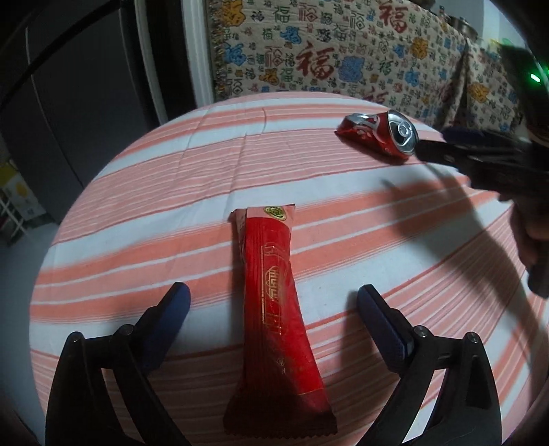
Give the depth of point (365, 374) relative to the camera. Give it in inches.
3.3in
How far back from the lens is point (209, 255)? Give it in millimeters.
127mm
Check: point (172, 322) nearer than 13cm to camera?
yes
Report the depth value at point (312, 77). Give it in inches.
20.8in
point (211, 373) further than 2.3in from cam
yes
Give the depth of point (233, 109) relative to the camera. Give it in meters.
0.260m
